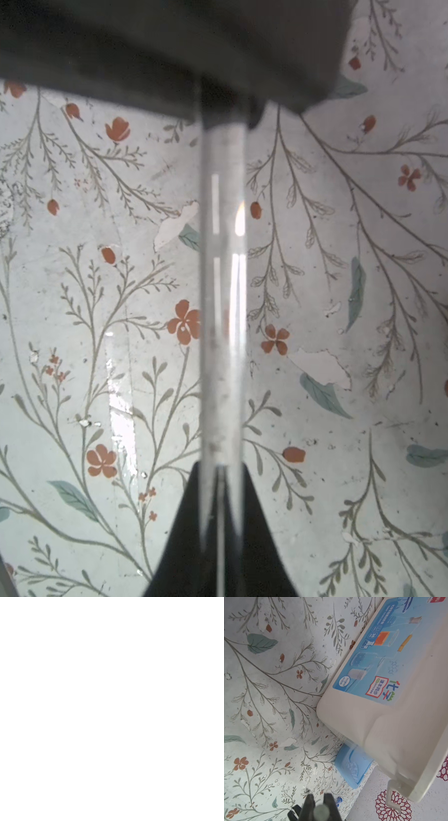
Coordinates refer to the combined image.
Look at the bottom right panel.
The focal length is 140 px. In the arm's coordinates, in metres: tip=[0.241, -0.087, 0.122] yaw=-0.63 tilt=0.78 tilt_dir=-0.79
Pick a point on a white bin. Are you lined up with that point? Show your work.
White bin: pixel (414, 709)
Spot straight below the gripper: (246, 724)
Gap right in the picture ≈ 0.128 m
Gap up in the picture ≈ 0.021 m
Picture right, in the arm's axes = (cos(yaw), sin(yaw)) = (cos(-0.63), sin(-0.63)) = (0.808, -0.589)
Picture up, in the arm's axes = (-sin(yaw), cos(yaw)) = (0.589, 0.808)
Move = gap right × picture right + gap up × picture up = 0.128 × (0.808, -0.589) + 0.021 × (0.589, 0.808) = (0.116, -0.058) m
Goal = tip + move = (0.241, -0.087) + (0.116, -0.058) = (0.357, -0.145) m
Length of the move = √(0.116² + (-0.058)²) = 0.130 m
Lined up (within 0.02 m)? 0.130 ≥ 0.02, so no
